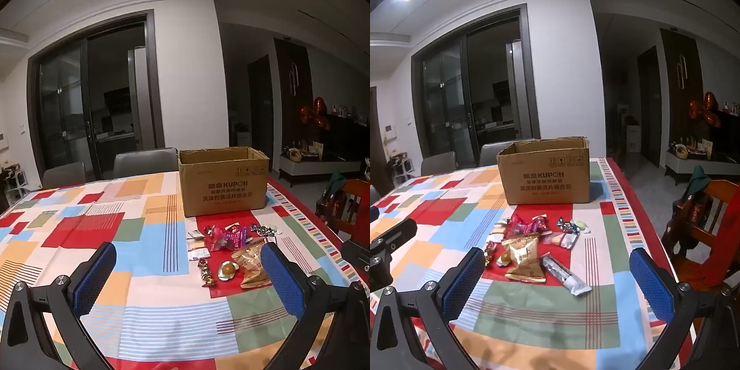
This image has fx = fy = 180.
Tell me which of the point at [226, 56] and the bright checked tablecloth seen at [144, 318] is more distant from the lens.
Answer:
the point at [226, 56]
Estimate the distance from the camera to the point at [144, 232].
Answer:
0.42 meters
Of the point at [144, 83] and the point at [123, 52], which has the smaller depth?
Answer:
the point at [144, 83]
